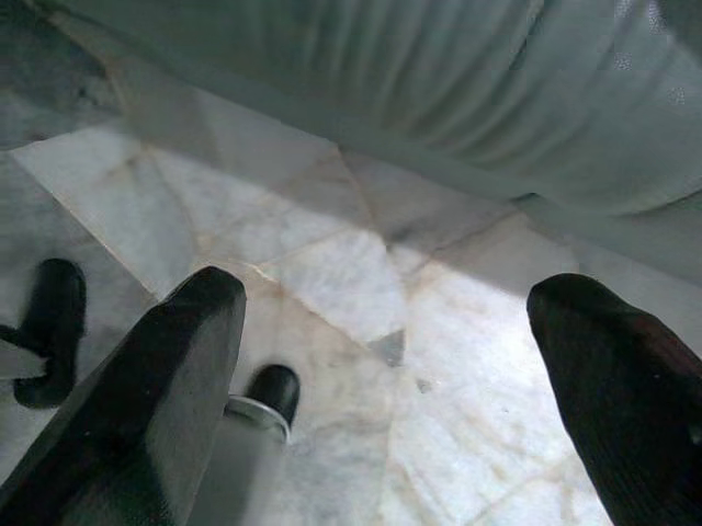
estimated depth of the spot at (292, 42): 25.2 centimeters.
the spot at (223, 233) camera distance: 62.9 centimeters.
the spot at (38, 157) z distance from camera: 61.4 centimeters.
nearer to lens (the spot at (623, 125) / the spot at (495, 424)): The spot at (623, 125).
